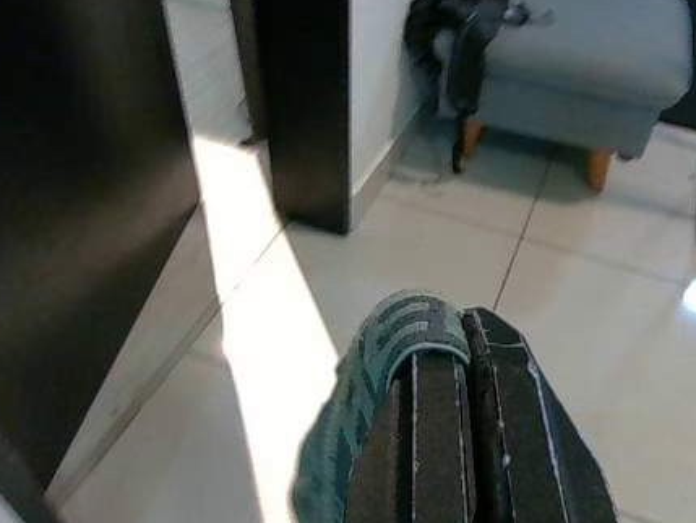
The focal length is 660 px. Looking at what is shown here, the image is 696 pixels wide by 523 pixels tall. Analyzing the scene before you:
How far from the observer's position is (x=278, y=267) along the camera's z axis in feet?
4.210

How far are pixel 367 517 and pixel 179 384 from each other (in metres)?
1.080

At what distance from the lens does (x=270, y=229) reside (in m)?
1.354

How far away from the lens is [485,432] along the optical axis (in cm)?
7.5

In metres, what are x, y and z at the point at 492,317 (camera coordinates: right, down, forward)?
(0.022, 0.008, 0.098)

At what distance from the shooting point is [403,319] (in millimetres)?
96

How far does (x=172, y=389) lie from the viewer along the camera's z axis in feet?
3.584

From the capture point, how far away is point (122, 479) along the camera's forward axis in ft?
3.265

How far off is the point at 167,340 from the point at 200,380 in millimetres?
101

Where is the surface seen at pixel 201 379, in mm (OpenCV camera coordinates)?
(-233, 190, 1108)

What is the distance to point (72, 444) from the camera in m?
1.025

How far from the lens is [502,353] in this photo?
0.086m

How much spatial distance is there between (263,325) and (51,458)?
374mm

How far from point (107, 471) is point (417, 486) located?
1037 mm

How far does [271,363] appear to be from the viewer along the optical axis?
3.708 ft

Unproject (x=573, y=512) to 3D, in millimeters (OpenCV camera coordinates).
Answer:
(23, 26, 66)
